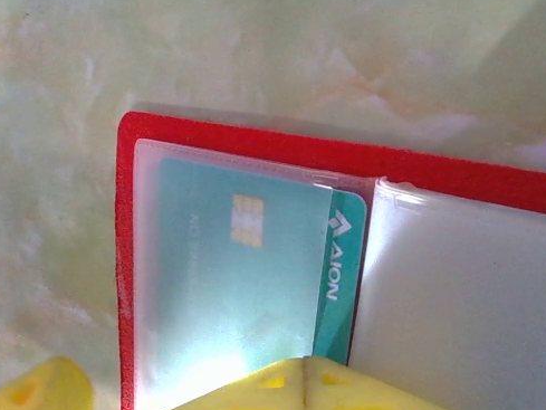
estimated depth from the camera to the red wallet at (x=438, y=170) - 76 mm.
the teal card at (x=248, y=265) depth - 101 mm.
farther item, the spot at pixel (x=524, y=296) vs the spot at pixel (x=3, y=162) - The spot at pixel (x=3, y=162).
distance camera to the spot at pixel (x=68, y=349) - 162 mm.
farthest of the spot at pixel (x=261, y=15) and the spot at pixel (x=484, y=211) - The spot at pixel (x=261, y=15).
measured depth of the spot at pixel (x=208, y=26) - 103 mm.
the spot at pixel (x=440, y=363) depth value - 80 mm.
